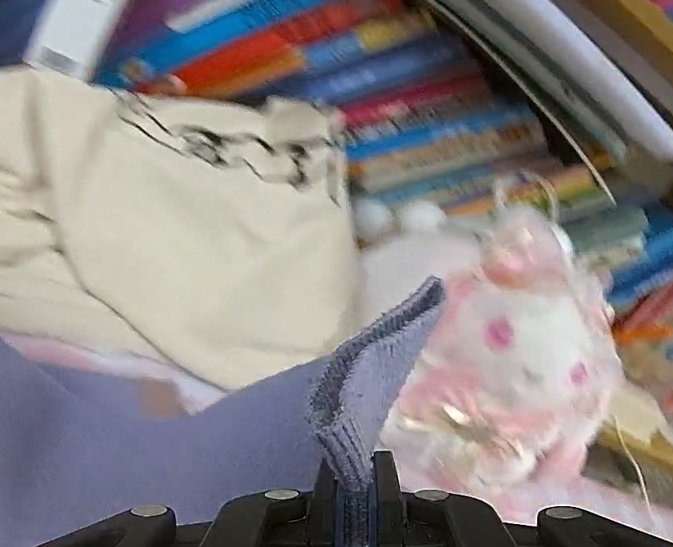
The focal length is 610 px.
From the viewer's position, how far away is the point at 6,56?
37.5cm

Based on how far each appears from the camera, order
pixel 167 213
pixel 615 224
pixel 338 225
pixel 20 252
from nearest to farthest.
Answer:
1. pixel 20 252
2. pixel 167 213
3. pixel 338 225
4. pixel 615 224

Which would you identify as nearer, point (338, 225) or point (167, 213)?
point (167, 213)

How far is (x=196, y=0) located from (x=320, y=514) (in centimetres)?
37.1

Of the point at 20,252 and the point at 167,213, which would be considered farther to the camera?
the point at 167,213

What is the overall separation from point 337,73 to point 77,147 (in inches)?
7.30

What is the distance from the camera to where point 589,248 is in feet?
1.618

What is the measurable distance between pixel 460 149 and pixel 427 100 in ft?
0.152

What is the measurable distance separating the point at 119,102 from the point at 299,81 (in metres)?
0.129

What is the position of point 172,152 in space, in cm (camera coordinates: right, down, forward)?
(-10.1, -7.5, 36.2)

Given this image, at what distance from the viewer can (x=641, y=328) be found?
0.525 m

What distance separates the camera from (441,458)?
39.0cm

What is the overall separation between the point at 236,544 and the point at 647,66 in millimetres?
487

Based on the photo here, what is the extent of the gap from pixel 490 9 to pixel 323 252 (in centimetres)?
18.8

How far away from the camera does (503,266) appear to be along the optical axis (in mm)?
354

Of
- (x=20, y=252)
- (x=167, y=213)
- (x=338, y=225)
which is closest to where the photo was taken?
(x=20, y=252)

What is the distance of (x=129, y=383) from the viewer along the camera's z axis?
0.987 ft

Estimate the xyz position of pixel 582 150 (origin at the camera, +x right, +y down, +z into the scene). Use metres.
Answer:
(0.168, -0.087, 0.392)

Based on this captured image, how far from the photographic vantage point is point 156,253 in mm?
346

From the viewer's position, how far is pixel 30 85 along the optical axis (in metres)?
0.310

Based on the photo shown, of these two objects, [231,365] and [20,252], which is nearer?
[20,252]

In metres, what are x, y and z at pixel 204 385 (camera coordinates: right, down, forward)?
(-0.078, 0.066, 0.353)

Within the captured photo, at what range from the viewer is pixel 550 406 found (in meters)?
0.370
